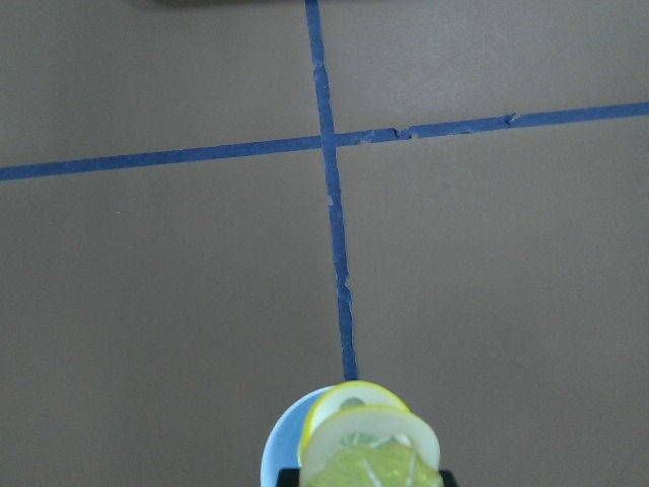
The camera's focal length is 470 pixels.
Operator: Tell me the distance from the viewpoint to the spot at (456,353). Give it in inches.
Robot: 11.9 in
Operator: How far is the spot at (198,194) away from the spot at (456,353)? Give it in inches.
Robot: 8.1 in
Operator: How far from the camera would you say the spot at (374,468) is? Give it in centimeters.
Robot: 10.9 cm
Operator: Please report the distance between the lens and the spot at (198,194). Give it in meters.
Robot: 0.332 m
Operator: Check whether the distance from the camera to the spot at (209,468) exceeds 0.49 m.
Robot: no
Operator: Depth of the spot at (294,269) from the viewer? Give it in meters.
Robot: 0.318 m
